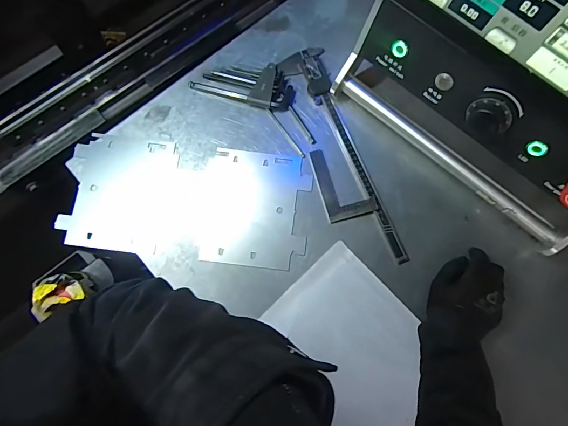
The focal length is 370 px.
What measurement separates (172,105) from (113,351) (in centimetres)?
47.8

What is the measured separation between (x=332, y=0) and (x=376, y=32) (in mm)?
237

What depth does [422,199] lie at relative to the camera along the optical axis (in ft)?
2.011

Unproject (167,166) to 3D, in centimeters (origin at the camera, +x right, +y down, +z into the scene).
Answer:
(-19.5, -7.7, 61.6)

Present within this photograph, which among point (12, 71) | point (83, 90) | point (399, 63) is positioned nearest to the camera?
point (399, 63)

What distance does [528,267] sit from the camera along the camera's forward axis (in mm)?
575

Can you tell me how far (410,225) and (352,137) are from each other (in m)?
0.178

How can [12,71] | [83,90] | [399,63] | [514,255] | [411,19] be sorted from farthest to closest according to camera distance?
1. [12,71]
2. [83,90]
3. [514,255]
4. [399,63]
5. [411,19]

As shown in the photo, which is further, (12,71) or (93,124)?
(12,71)

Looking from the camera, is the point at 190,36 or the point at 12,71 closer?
the point at 190,36

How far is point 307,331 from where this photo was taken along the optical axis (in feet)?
1.853

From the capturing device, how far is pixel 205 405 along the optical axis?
185 millimetres

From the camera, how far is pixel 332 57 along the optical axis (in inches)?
26.81

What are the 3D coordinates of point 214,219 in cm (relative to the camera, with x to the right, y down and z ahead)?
(-11.2, 1.0, 59.8)

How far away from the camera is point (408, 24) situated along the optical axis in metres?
0.482

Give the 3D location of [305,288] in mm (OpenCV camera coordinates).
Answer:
(34, 119, 575)

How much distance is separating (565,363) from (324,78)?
0.584 m

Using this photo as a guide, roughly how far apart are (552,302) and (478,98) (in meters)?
0.337

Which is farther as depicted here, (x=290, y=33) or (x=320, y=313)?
(x=290, y=33)

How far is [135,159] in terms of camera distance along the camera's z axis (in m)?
0.621

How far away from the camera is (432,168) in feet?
2.059

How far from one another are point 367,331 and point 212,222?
0.298 metres

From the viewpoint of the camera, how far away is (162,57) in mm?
690
